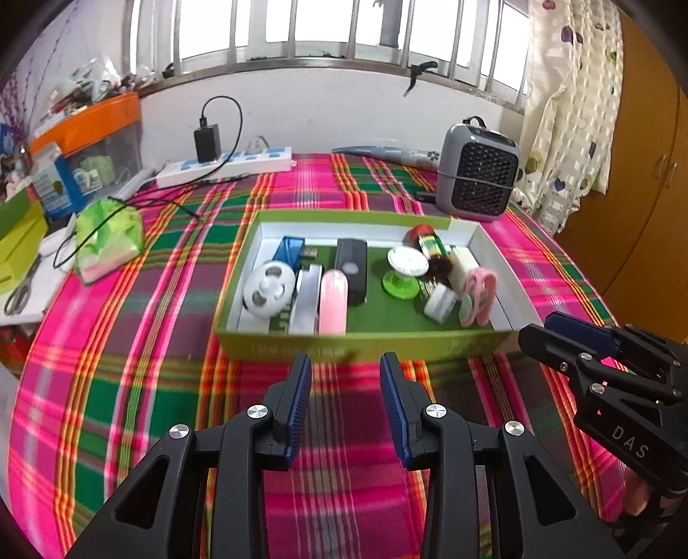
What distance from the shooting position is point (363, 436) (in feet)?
0.473

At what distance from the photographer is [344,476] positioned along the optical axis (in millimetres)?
126

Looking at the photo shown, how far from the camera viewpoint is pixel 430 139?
61.6 centimetres

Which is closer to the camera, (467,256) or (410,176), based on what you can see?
(467,256)

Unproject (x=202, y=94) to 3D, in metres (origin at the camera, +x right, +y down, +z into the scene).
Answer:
(-0.329, -0.464, 0.427)

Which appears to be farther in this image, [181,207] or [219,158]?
[219,158]

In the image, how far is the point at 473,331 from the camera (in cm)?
16.1

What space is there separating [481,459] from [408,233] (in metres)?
0.240

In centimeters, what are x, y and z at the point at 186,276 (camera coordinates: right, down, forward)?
(-15.1, -1.5, 22.5)

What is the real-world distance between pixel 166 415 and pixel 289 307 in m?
0.126

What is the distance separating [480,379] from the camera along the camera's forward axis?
6.85 inches

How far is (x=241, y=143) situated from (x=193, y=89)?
0.663 ft

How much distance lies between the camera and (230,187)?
36.7cm

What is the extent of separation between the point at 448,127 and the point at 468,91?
0.135m

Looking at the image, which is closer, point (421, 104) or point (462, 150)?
point (462, 150)

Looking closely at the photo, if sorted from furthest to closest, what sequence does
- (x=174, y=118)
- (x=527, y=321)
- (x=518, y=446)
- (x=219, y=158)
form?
1. (x=174, y=118)
2. (x=219, y=158)
3. (x=527, y=321)
4. (x=518, y=446)

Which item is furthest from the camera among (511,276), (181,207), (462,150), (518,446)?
(181,207)

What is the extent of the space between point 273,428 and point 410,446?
43 millimetres

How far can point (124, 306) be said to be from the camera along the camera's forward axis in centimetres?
19.3

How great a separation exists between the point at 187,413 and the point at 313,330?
4.18 inches

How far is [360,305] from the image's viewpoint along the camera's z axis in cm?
21.4

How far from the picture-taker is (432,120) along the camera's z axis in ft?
1.891

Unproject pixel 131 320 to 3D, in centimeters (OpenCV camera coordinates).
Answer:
(-19.1, 2.5, 18.3)
